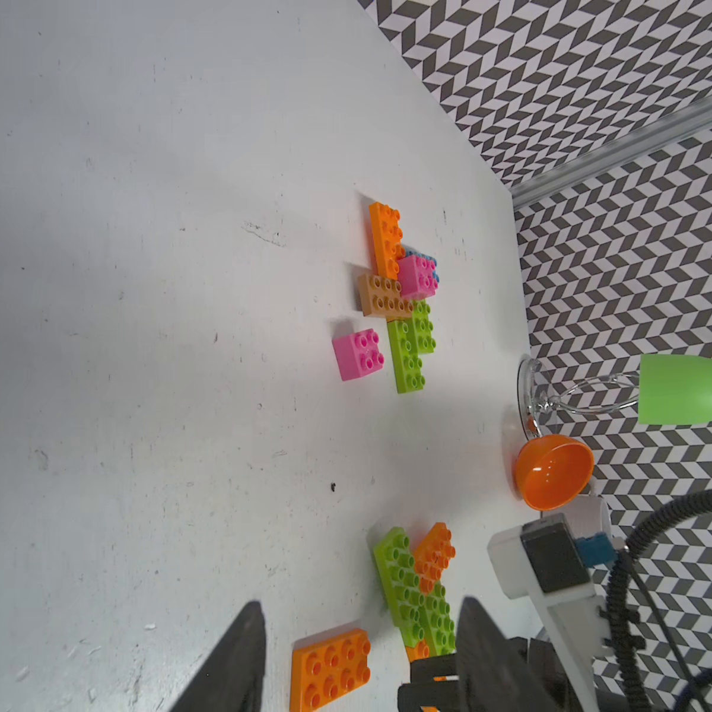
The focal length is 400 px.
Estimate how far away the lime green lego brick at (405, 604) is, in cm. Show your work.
Physical size ≈ 8.9 cm
Endpoints: (387, 533), (416, 644)
Size in the image = sqrt((416 - 387)^2 + (644 - 533)^2) = 115 px
Depth = focal length * physical size / size in the image = 400 * 8.9 / 115 = 31.0 cm
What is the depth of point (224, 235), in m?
0.25
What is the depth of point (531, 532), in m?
0.22
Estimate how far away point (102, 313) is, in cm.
18.9
